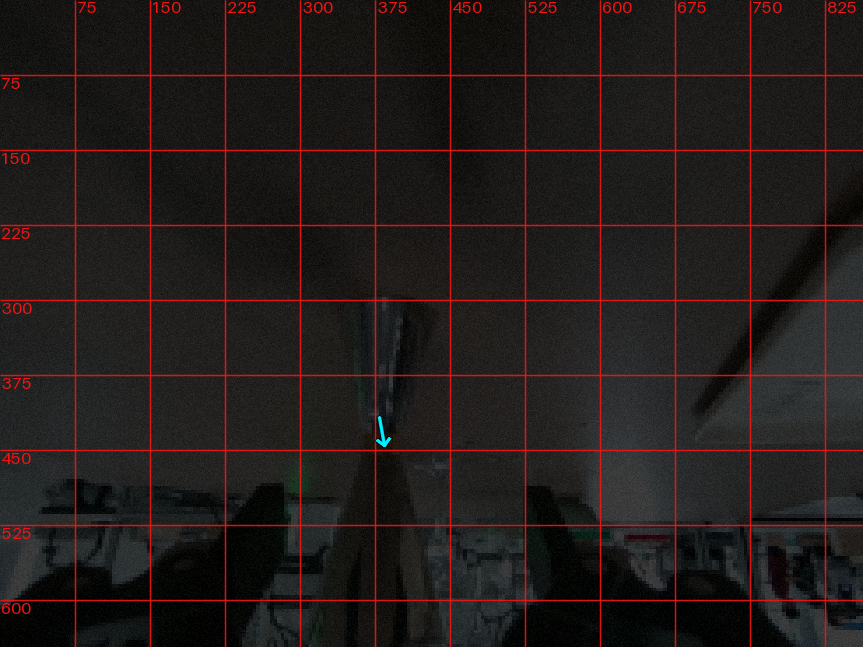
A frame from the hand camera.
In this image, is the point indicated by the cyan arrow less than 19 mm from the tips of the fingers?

no

